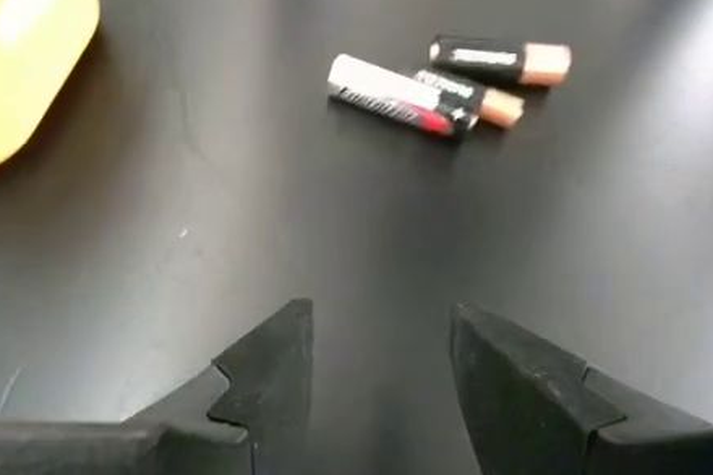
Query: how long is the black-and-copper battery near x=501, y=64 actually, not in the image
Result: ~0.053 metres.
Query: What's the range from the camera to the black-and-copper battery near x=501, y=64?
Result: ~0.192 metres.
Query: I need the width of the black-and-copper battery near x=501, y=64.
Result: ~0.016 metres.
